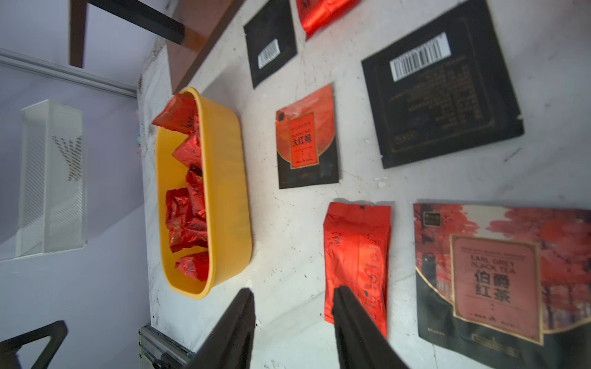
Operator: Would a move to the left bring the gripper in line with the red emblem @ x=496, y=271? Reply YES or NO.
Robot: NO
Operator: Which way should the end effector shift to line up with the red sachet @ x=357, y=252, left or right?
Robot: right
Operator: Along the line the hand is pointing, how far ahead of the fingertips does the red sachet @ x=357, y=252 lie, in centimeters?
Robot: 6 centimeters
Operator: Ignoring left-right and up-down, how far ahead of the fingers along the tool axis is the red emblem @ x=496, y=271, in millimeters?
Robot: 25 millimeters
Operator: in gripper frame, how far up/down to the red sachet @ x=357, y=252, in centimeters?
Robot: down 4 centimeters
